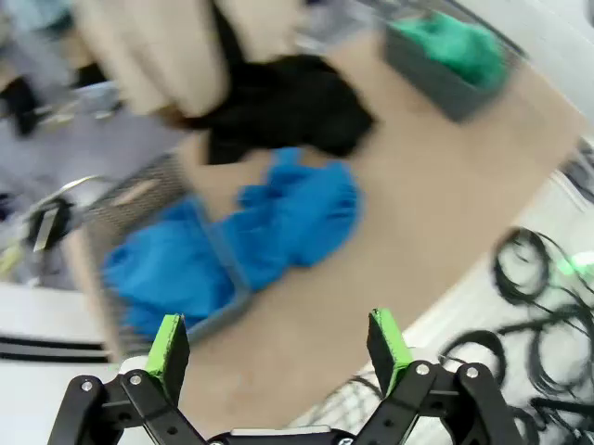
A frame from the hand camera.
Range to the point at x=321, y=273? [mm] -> 572 mm from the camera.
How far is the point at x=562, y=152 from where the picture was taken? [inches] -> 23.0 in.
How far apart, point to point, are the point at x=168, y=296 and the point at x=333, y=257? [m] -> It's about 0.283 m.
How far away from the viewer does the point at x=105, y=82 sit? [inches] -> Looks like 71.1 in.
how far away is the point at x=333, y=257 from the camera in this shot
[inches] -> Approximately 22.8 in.
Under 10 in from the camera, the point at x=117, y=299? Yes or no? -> no
